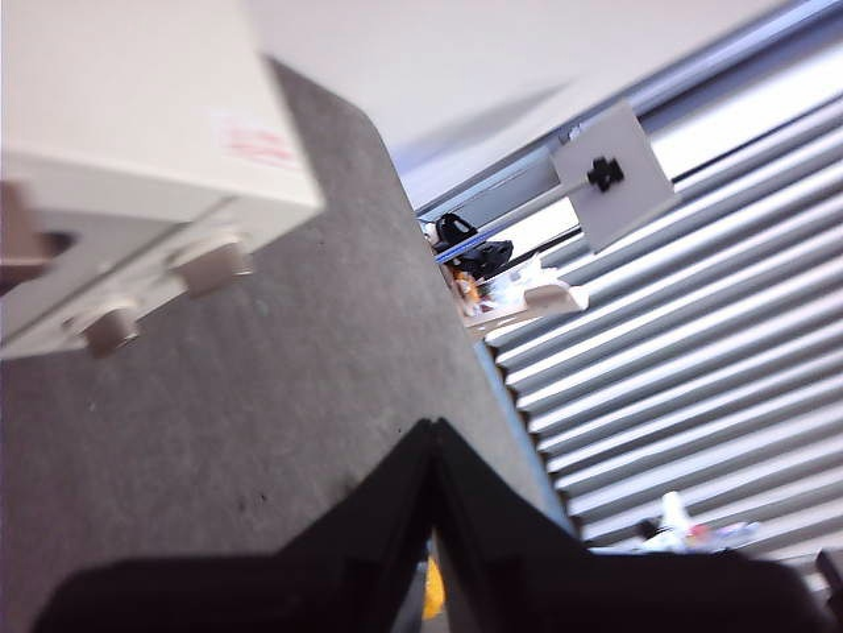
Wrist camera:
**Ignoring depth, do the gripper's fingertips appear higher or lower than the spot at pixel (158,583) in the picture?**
In the picture, the gripper's fingertips appear higher than the spot at pixel (158,583).

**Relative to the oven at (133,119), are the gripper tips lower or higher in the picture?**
The gripper tips are lower in the picture.

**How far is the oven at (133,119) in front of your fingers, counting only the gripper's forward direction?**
Around 10 centimeters to go.

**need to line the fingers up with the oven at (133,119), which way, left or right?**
The oven at (133,119)? left.

